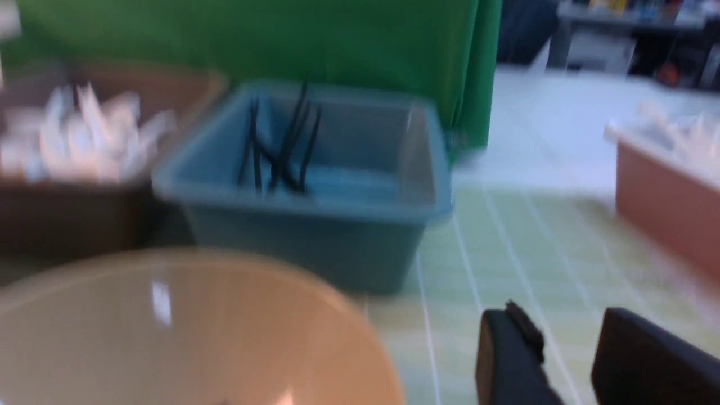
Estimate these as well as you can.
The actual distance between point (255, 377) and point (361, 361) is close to 3 inches.
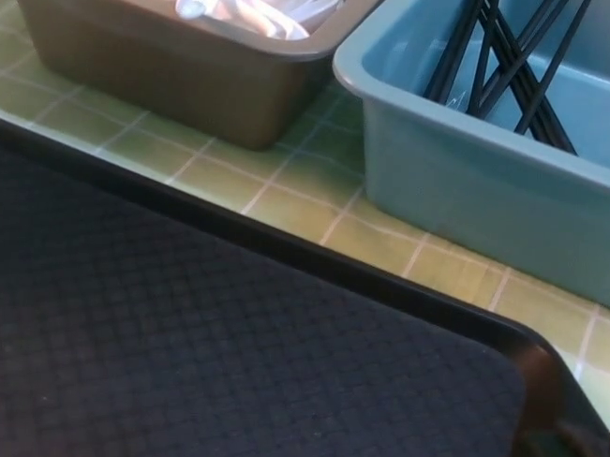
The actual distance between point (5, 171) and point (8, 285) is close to 3 inches.
